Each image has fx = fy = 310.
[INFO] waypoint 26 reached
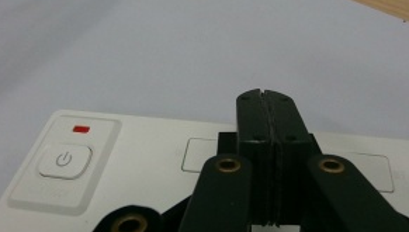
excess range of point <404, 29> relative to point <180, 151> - 5.9 centimeters
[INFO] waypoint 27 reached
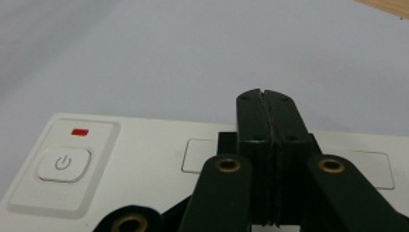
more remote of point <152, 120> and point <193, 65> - point <193, 65>
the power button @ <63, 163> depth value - 11.9 centimeters
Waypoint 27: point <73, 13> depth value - 22.4 centimeters
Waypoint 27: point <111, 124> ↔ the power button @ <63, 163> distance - 2.2 centimeters
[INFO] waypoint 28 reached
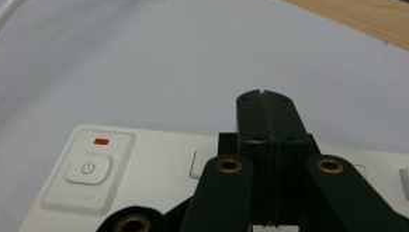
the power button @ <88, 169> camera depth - 13.8 centimeters
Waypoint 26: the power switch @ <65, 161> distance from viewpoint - 11.9 centimeters
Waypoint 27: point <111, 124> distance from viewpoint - 12.6 centimeters
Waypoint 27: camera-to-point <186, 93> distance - 16.6 centimeters
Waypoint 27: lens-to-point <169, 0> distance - 22.0 centimeters
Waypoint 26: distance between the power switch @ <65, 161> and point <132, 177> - 2.7 centimeters
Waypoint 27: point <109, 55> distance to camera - 19.2 centimeters
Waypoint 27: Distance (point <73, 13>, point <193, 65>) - 10.8 centimeters
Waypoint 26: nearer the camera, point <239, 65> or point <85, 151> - point <85, 151>
